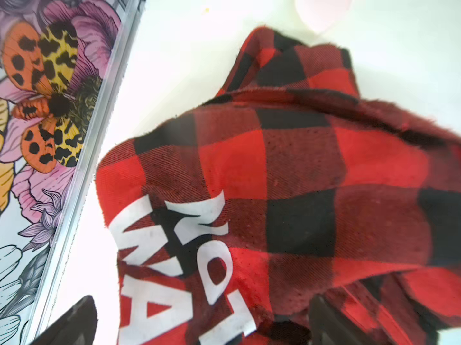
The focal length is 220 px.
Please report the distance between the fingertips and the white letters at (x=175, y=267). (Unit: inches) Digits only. 1.1
